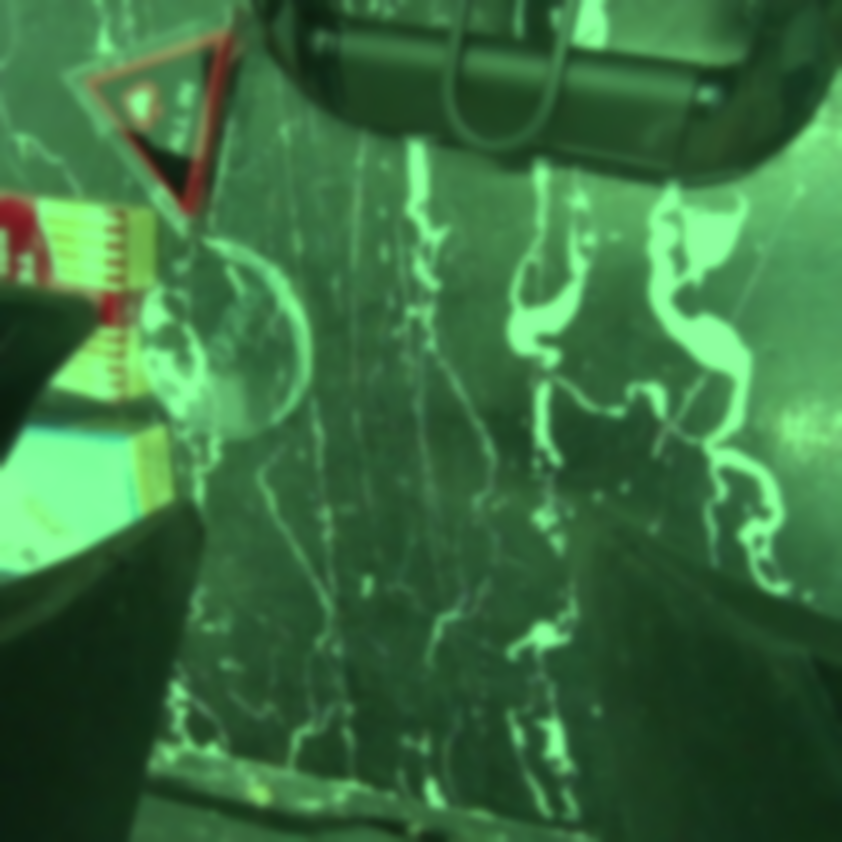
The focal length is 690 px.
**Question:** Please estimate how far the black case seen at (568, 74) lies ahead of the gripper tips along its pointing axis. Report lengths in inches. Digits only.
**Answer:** 3.2

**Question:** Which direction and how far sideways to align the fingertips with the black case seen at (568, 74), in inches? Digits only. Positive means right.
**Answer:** 1.7

